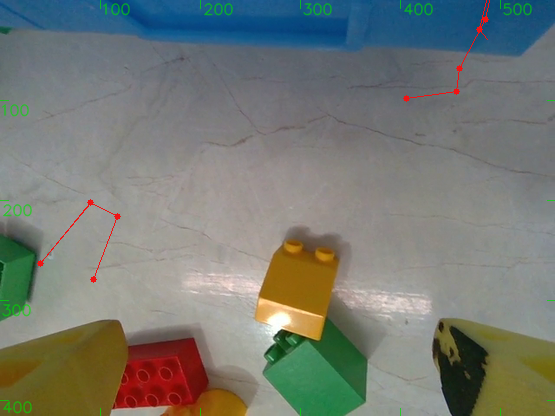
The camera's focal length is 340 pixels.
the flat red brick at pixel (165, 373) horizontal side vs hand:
left
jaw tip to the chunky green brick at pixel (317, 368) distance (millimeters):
75
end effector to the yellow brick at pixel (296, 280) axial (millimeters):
61
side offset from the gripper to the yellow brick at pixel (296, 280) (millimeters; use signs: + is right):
9
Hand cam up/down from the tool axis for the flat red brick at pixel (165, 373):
down
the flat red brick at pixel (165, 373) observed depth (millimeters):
195
